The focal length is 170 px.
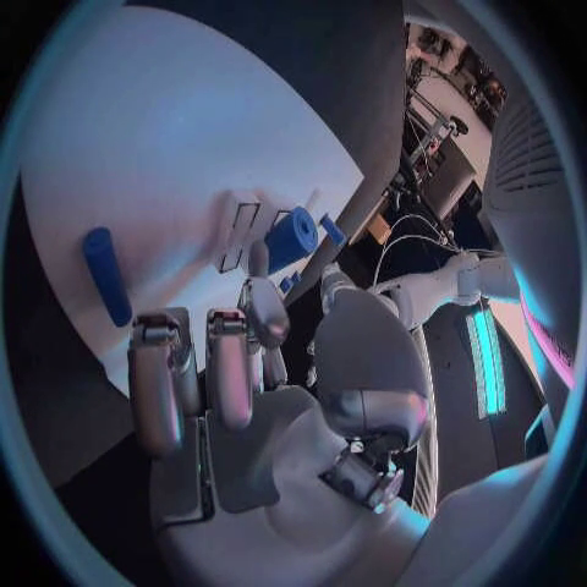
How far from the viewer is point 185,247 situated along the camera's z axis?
0.097 meters

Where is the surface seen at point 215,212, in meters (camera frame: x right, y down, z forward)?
(-0.049, -0.043, 0.099)

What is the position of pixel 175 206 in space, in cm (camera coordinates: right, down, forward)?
(-6.2, -3.8, 7.3)

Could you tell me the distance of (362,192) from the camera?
1.108 feet

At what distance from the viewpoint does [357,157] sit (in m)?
0.197

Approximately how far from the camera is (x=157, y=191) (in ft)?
0.194

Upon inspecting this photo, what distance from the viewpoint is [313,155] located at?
131 millimetres

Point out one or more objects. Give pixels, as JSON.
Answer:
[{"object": "board", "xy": [147, 147]}, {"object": "blue peg", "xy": [107, 275]}]

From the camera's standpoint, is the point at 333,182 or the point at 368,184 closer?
the point at 333,182

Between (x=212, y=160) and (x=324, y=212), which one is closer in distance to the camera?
(x=212, y=160)

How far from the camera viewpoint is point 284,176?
0.124 metres

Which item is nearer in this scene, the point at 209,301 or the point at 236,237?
the point at 236,237

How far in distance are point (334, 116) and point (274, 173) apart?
2.87 inches

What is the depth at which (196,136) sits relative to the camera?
0.188 ft

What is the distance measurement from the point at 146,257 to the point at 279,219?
0.099 m

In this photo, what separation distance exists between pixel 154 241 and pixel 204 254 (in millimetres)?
44

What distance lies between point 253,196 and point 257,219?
0.014 m

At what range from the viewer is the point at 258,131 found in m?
0.080
